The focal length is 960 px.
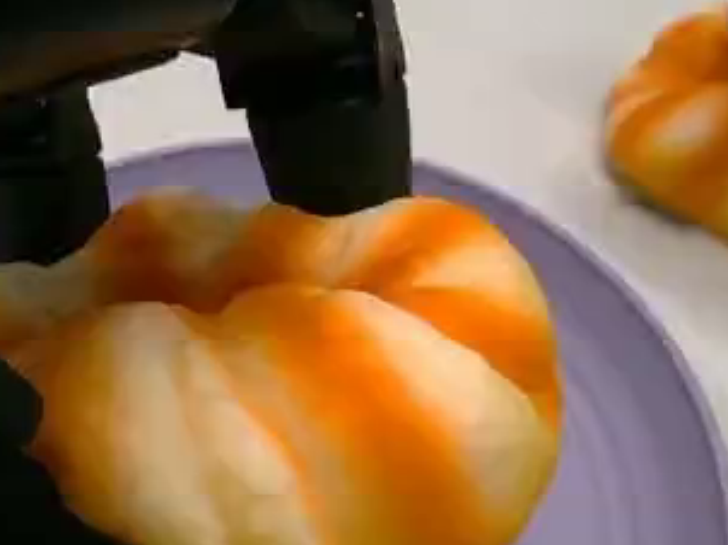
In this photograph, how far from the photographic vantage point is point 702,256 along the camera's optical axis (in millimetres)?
274

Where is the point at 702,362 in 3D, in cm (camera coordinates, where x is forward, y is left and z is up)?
(25.1, -8.5, -2.3)

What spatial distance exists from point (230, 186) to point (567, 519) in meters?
0.124

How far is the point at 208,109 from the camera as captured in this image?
311 mm

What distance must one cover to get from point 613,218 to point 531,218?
43mm

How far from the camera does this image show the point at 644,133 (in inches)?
10.49

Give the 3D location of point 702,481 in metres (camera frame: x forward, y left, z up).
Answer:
(0.209, -0.070, -0.044)

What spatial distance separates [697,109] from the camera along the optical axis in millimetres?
258

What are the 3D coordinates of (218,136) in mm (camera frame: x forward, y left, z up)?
(303, 47, 44)

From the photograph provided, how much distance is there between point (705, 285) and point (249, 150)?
0.424 feet

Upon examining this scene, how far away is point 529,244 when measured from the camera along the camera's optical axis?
251mm

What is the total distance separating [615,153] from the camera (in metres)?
0.278

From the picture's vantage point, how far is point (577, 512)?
219 millimetres

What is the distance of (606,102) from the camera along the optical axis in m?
0.317

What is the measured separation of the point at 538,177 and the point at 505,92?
0.131 feet

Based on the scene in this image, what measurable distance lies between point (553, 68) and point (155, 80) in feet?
0.440

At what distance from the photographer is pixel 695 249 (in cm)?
27.6

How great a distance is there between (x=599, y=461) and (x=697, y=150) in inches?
3.47
